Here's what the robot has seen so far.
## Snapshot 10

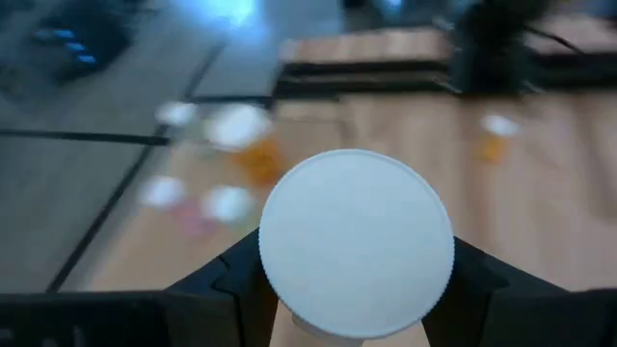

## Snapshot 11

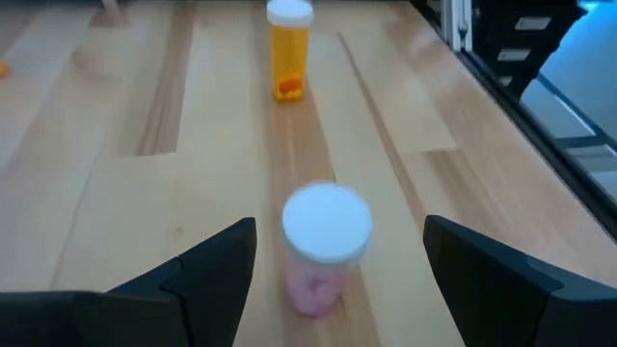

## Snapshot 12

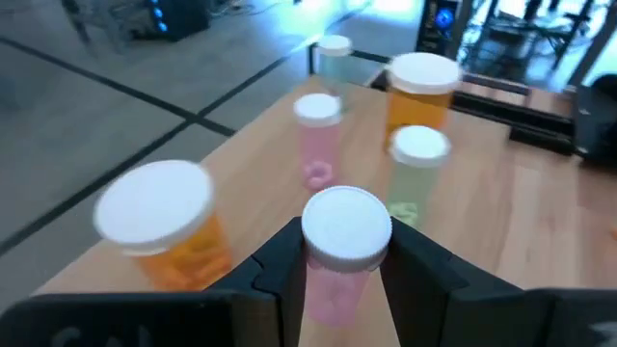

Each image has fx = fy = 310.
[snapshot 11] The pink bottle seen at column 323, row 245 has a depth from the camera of 0.08 m.
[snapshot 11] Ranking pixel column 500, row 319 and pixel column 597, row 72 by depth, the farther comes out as pixel column 597, row 72.
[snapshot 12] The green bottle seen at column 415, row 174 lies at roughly 0.16 m from the camera.
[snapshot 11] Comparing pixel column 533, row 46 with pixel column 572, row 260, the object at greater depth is pixel column 533, row 46.
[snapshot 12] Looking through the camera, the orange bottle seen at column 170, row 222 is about 0.12 m away.
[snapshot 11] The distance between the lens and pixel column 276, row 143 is 0.20 m.
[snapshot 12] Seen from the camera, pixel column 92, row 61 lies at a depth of 2.68 m.
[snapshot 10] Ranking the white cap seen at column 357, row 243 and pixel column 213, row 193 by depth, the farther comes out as pixel column 213, row 193.
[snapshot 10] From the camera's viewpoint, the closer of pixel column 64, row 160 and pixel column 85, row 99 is pixel column 64, row 160.
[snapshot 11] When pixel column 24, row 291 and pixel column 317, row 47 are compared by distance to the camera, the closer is pixel column 24, row 291.
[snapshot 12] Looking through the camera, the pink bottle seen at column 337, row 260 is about 0.08 m away.
